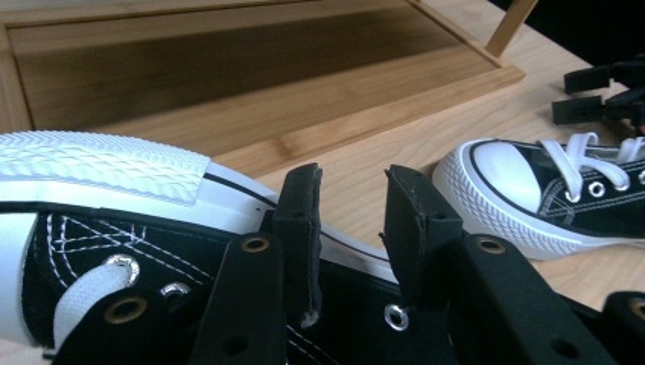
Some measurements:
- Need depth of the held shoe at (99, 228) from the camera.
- 0.088 metres
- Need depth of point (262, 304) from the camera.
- 0.056 metres
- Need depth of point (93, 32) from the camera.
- 0.275 metres
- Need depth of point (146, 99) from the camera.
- 0.241 metres
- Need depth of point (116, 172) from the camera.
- 0.094 metres
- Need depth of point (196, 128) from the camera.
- 0.234 metres
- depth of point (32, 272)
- 0.085 metres
